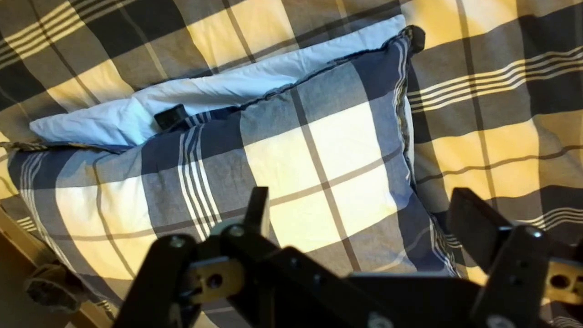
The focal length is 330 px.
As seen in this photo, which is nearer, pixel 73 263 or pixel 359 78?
pixel 359 78

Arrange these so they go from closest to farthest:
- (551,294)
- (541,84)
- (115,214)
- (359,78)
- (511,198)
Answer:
(551,294)
(359,78)
(115,214)
(541,84)
(511,198)

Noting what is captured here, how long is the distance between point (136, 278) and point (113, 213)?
414 millimetres

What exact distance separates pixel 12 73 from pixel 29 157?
181 mm

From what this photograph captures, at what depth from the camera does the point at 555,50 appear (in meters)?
0.480

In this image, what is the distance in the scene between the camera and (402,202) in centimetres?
44.0

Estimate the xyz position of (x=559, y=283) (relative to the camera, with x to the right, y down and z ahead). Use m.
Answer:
(0.090, 0.040, 0.113)

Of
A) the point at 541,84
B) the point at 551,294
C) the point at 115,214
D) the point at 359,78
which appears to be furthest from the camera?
the point at 541,84

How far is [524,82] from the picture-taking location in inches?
20.02

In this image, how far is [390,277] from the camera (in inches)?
3.77

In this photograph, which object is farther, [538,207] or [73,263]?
[538,207]

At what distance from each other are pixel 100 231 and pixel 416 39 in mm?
496

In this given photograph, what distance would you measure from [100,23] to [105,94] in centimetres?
12.3

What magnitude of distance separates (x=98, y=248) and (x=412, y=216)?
448 millimetres

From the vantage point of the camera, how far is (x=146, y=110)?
0.573m

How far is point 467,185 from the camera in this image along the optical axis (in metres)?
0.616

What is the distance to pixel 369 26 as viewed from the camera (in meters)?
0.483

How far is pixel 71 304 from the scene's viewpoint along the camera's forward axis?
5.634ft

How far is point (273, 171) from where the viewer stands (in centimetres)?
39.8

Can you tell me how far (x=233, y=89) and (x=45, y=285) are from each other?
1.809m

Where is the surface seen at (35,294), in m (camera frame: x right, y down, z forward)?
(-1.295, 0.651, 1.680)

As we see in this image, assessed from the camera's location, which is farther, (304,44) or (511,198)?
(511,198)

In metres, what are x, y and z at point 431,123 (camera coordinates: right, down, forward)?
(0.230, -0.070, 0.560)
